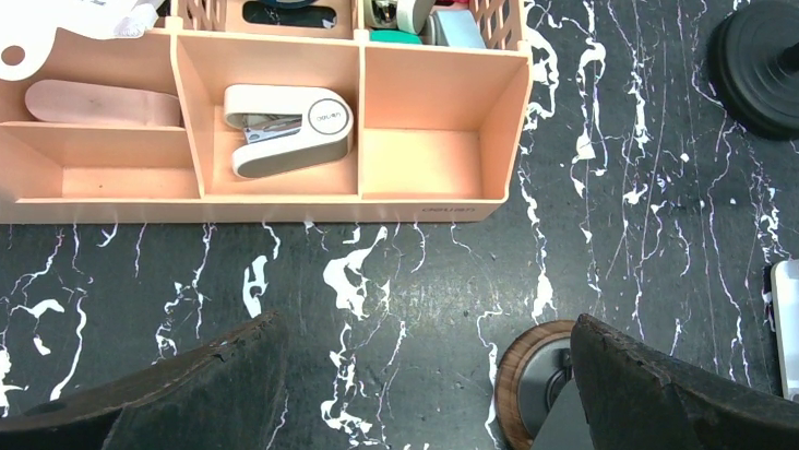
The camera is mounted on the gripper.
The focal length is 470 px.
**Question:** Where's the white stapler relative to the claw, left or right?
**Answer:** left

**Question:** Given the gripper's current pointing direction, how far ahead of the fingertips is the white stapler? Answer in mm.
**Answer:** ~133 mm

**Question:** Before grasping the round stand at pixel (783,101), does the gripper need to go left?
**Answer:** no

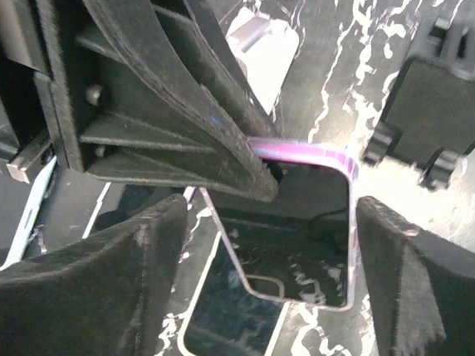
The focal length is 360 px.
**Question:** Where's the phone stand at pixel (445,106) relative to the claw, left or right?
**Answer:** right

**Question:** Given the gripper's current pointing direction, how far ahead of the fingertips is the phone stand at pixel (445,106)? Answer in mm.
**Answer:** ~95 mm

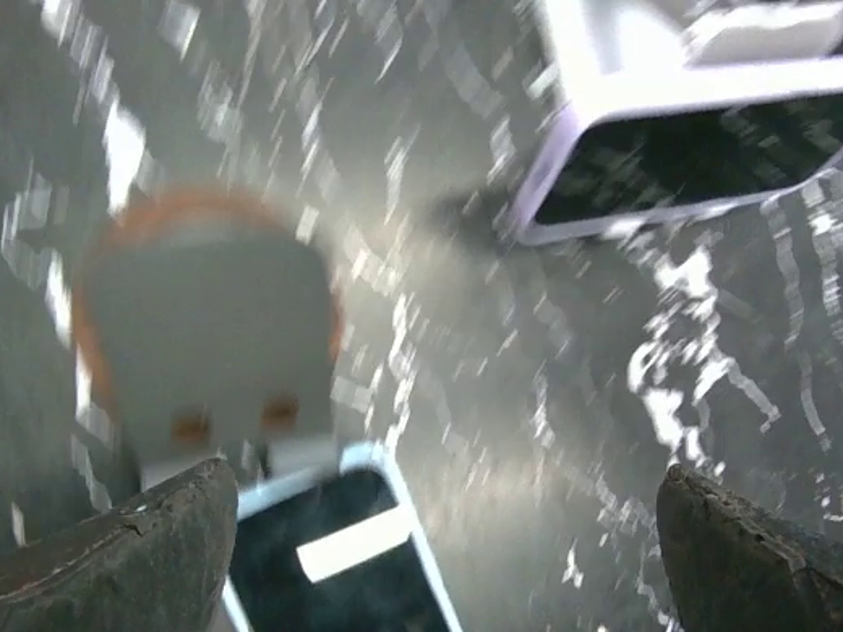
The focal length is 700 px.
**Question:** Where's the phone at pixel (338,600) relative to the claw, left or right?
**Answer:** left

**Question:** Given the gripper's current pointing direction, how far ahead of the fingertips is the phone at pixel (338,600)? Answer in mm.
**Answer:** ~29 mm

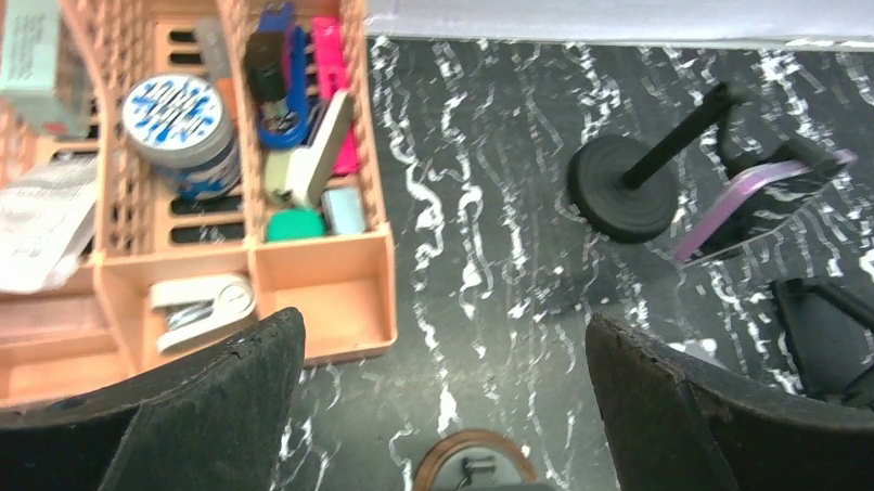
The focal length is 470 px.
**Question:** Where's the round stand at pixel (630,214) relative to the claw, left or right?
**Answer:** right

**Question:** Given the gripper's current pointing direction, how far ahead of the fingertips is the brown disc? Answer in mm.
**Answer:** ~41 mm

